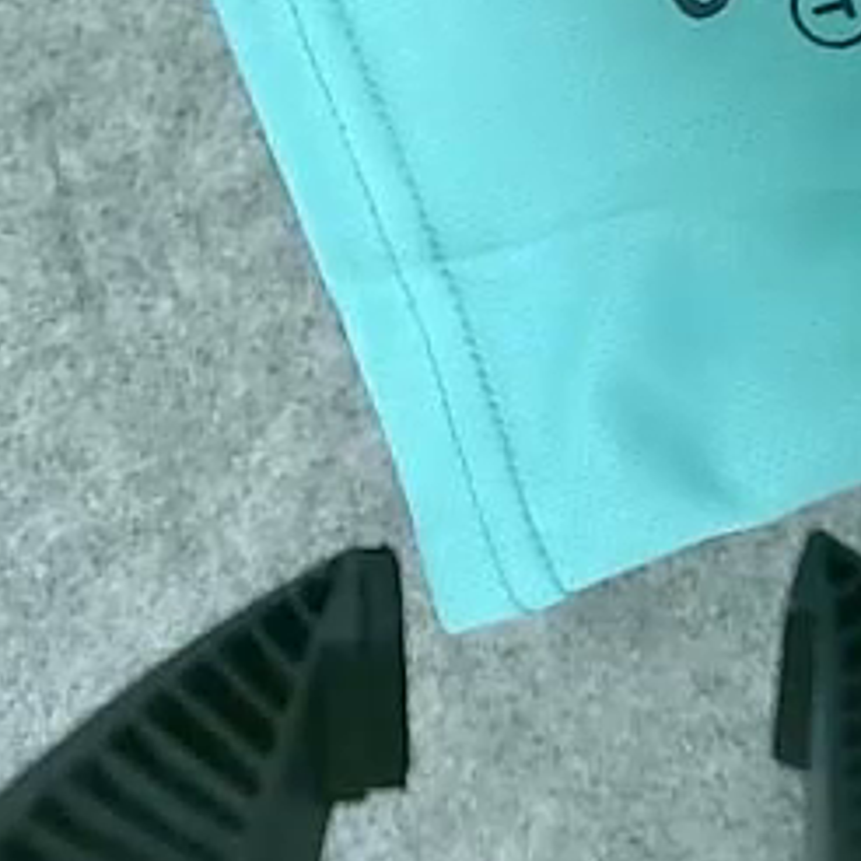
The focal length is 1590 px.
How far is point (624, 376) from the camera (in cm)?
21.4
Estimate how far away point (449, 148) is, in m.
0.21
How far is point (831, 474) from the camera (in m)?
0.21
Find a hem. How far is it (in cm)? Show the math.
Position in the image: (327, 148)
Opposite edges: (273, 149), (388, 106)
Span in pixels = sqrt((388 - 273)^2 + (149 - 106)^2) = 123 px
True span ≈ 1.7 cm
Depth = focal length * true span / span in pixels = 1590 * 1.7 / 123 = 22.0 cm
